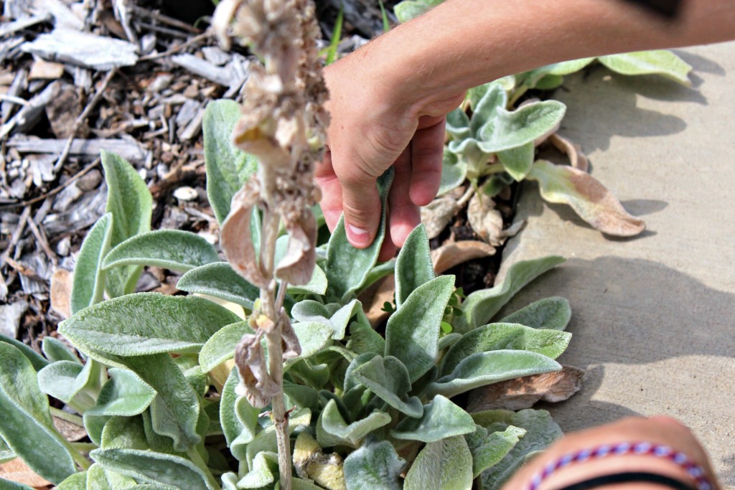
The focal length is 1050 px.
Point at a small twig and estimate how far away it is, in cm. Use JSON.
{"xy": [83, 119], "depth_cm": 80.1}
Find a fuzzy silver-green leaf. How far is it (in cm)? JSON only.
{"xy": [147, 324], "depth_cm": 55.7}
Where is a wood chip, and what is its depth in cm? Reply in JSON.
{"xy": [80, 147], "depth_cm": 78.8}
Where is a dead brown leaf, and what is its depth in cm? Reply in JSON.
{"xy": [526, 391], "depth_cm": 62.1}
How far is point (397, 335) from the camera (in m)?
0.574
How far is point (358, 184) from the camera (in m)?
0.577
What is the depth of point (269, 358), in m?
0.466
